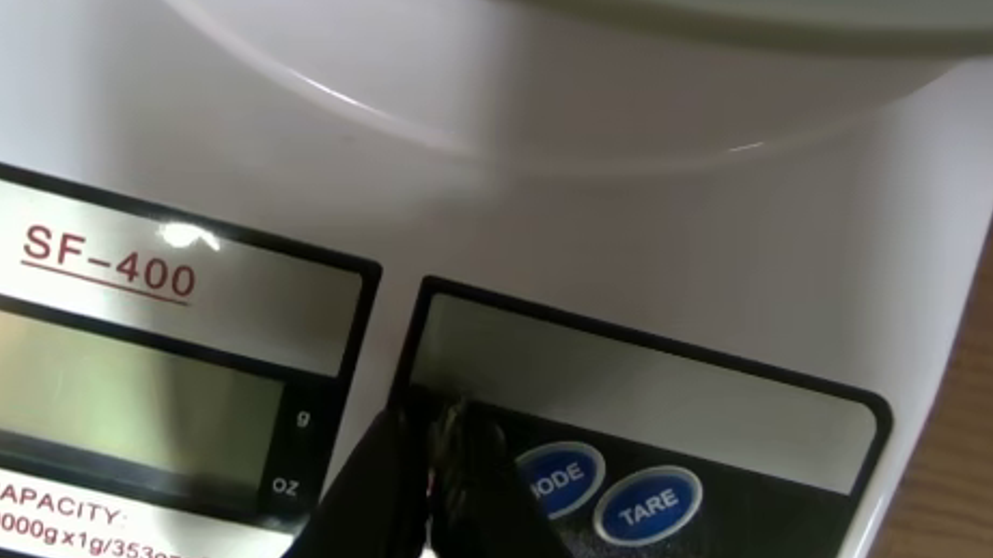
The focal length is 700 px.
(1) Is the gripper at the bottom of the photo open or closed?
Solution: Closed, or very nearly so
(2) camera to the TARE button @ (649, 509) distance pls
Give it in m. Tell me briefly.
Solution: Roughly 0.097 meters from the viewpoint.
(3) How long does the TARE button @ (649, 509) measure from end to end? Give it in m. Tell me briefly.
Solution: 0.016 meters or so.
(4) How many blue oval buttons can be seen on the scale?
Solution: Two blue oval buttons can be seen.
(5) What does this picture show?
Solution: A close-up of a white digital scale on a brown wood-look surface, with dark gripper fingers in front of its control panel.
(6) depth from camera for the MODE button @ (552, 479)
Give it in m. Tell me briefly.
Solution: 0.096 meters from the camera.
